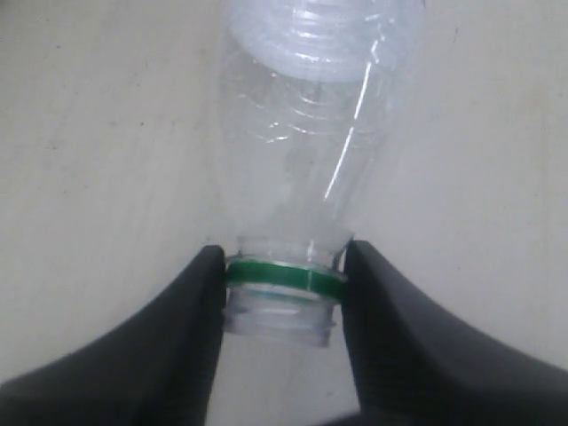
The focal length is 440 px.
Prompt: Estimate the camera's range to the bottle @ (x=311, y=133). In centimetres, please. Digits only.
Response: 17.5

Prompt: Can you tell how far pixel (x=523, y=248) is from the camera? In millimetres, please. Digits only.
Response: 161

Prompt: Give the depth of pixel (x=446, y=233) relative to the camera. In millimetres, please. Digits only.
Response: 165

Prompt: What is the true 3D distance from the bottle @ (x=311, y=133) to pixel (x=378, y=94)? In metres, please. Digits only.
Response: 0.034

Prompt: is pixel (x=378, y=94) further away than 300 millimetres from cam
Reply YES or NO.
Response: NO.

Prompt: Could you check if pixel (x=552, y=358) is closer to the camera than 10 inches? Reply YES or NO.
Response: YES.

